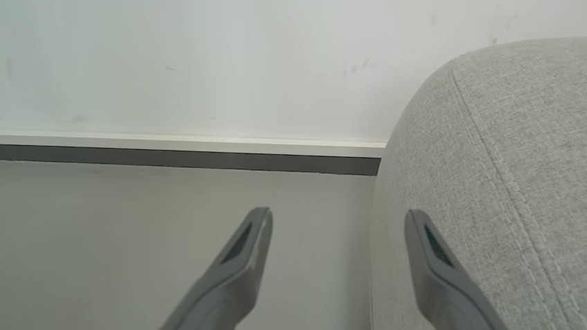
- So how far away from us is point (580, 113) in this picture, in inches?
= 5.7
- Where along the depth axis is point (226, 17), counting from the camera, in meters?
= 0.508
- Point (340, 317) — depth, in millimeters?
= 425
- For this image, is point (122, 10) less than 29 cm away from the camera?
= no
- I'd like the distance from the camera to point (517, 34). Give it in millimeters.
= 445
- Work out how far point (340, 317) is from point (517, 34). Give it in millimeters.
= 463
